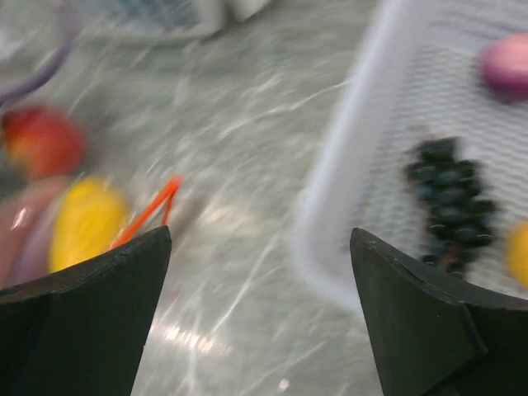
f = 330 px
How far in front of the end effector tip, along its axis, is the yellow lemon located at (94, 212)? -> 0.101 metres.
Left of the end effector or right of it, where's the yellow lemon located at (94, 212)? -> Left.
